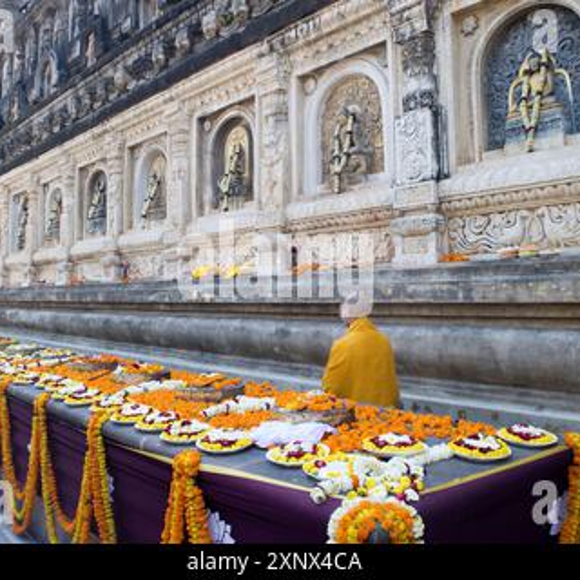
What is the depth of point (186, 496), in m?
1.96
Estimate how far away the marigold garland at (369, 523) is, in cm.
150.1
